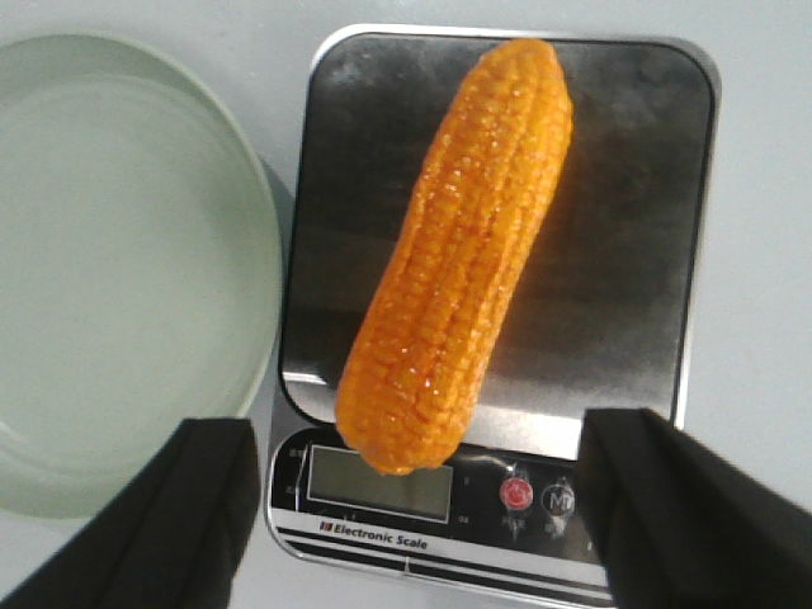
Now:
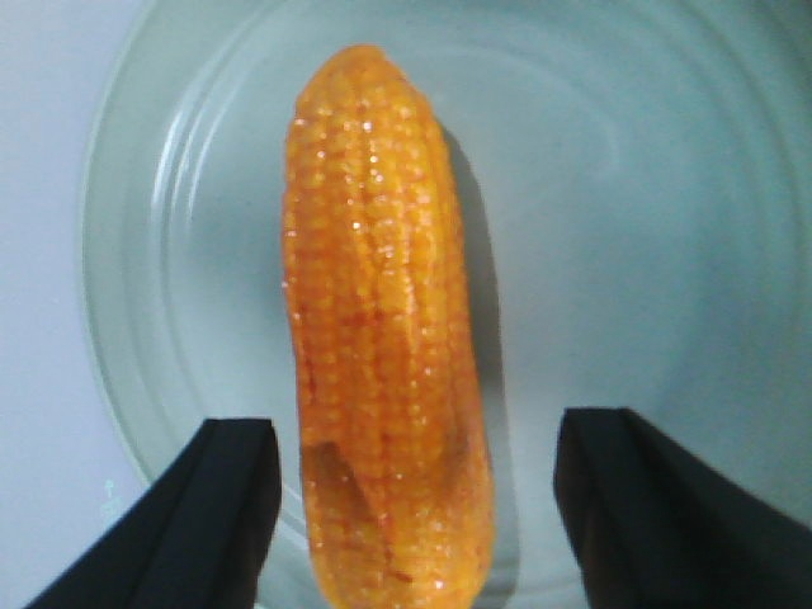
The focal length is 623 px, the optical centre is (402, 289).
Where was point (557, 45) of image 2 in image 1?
[171, 148]
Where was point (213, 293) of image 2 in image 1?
out of view
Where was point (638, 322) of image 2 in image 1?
[204, 304]
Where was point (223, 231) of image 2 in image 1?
out of view
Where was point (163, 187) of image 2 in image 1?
out of view
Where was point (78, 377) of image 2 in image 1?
out of view
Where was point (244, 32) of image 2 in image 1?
out of view
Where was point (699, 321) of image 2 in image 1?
[231, 304]
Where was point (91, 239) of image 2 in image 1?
out of view
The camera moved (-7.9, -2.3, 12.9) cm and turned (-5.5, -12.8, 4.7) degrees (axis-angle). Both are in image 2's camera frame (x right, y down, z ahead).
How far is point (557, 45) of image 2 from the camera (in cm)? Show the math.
In image 1: (171, 148)
Lens distortion: small
With the camera's turn undone = (171, 148) rotated by (5.5, 12.8, -4.7) degrees = (303, 107)
Parallax in x = 303 - 557 = -254 px
Pixels from centre = 303 - 402 = -99 px
Depth = (focal length * move right - pixels from centre * move ahead) / parallax = (623 * (-7.9) - (-99) * 12.9) / (-254) = (-4921.7 - (-1277.1)) / (-254) = -3644.6 / (-254) = 14.3 cm
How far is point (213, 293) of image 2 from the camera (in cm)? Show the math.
In image 1: out of view, so can't triangulate
Depth: about 19.3 cm
